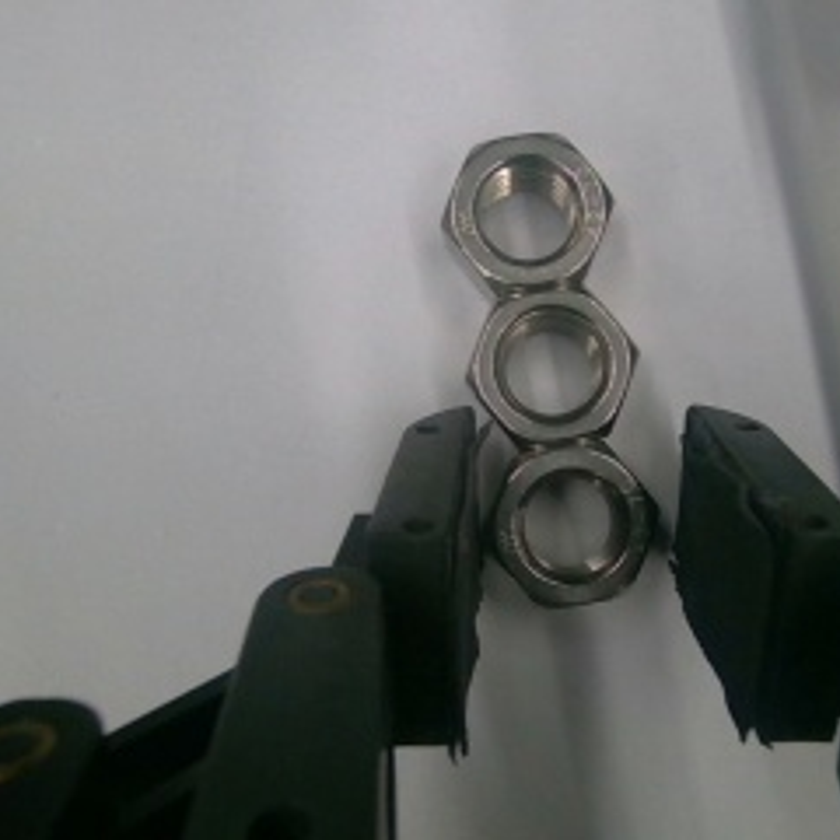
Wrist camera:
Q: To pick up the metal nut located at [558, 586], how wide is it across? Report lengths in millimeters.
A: Best guess: 20 millimeters.
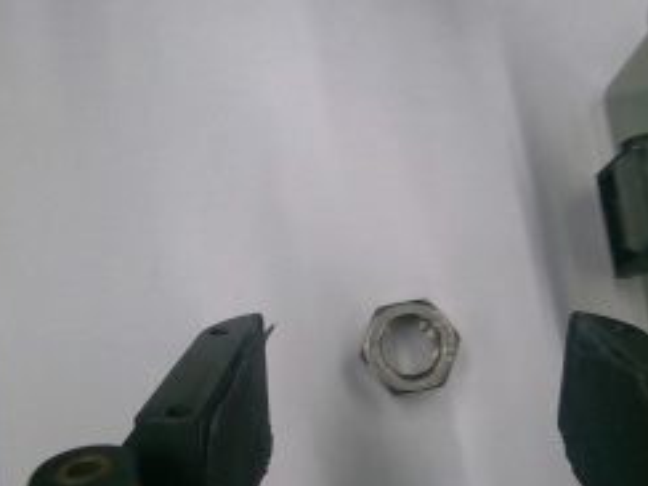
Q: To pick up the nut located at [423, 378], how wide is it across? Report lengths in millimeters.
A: Best guess: 23 millimeters.
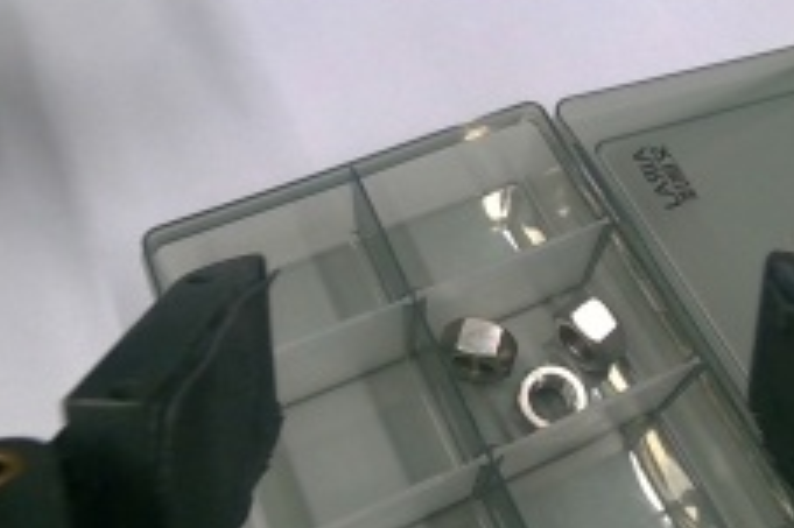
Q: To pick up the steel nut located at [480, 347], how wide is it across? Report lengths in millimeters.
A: Best guess: 22 millimeters.
